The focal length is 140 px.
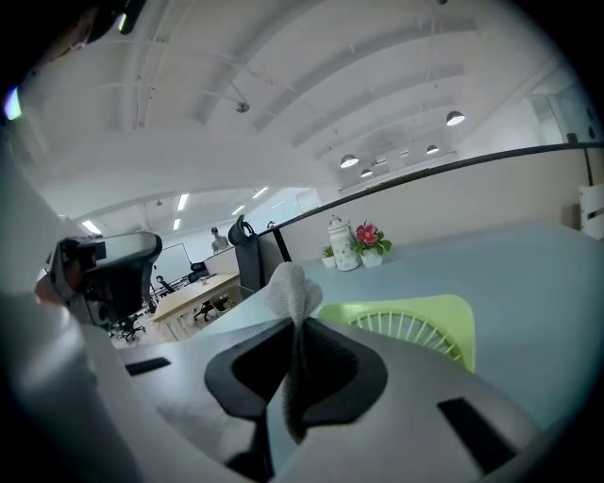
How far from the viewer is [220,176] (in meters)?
2.339

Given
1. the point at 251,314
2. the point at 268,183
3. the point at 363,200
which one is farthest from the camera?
the point at 268,183

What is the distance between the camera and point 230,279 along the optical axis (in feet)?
3.608

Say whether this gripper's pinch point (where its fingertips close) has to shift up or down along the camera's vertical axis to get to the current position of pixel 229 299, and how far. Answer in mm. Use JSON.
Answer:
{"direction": "down", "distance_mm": 364}

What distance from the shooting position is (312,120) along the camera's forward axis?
9.764ft

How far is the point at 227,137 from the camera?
2412 millimetres

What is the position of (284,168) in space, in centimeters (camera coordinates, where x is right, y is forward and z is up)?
(-45.8, 360.9, 211.2)

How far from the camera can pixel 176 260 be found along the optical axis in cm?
285.1

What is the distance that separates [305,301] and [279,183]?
149.99 inches

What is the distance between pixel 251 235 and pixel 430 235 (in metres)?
0.888

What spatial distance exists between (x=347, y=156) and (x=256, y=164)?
7.552 ft

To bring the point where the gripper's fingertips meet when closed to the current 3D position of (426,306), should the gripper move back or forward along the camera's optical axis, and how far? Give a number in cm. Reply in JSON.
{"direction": "back", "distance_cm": 2.6}

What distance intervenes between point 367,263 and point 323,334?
1.324 feet

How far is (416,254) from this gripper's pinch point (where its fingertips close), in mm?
468

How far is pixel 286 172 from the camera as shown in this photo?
3652 mm

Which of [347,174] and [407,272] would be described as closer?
[407,272]

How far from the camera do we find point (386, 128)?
3.486 metres

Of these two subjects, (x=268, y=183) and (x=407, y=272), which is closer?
(x=407, y=272)

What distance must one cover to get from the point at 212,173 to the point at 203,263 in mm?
1663

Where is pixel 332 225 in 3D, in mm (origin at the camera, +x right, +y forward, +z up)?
(107, 476, 66)

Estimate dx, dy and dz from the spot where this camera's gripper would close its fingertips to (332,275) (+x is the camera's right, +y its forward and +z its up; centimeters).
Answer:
(11.7, 38.1, -5.5)

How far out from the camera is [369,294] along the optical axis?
30.5cm

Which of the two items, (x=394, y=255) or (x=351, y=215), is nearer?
(x=394, y=255)

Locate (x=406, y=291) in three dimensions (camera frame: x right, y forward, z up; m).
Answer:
(0.225, 0.256, -0.100)

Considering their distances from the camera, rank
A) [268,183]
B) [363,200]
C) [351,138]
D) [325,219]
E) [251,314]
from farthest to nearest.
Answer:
1. [351,138]
2. [268,183]
3. [325,219]
4. [363,200]
5. [251,314]

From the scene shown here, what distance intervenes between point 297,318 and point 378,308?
0.065m

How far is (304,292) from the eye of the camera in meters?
0.109
